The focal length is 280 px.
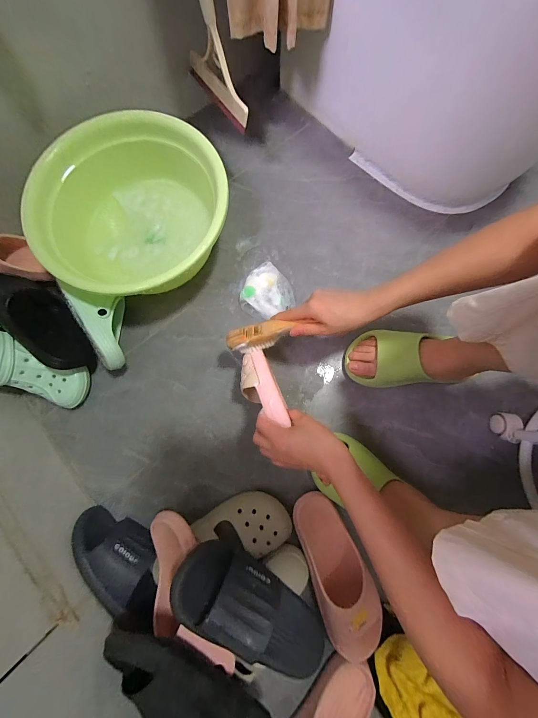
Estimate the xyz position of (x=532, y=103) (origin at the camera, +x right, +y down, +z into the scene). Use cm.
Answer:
(45.7, -44.2, 47.9)

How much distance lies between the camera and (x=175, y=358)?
584 millimetres

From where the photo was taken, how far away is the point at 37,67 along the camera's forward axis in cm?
46.1

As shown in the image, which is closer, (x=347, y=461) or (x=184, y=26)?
(x=347, y=461)

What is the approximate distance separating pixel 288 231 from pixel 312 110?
32.1 cm

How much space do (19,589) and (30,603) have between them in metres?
0.022

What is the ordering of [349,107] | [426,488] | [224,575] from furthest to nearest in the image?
[349,107] > [426,488] > [224,575]

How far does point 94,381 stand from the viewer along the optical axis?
56.8 cm

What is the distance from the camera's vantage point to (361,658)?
1.461 feet

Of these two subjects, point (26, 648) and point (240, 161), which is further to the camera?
point (240, 161)

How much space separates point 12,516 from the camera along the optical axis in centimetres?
39.0

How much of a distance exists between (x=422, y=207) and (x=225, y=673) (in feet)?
3.056

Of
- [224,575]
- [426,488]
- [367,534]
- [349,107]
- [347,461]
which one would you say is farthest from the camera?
[349,107]

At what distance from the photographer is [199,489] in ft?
1.756

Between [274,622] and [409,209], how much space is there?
0.813 m

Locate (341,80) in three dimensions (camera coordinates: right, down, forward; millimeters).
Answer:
(150, -578, 574)

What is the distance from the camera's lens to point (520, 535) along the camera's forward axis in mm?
219

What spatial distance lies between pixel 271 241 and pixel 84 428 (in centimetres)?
56.0

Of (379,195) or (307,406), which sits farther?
(379,195)

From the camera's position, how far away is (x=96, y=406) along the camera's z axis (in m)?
0.564

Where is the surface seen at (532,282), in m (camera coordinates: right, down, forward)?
(0.208, -0.060, 0.218)

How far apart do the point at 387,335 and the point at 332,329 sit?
0.617 feet

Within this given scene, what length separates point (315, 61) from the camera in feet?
1.892
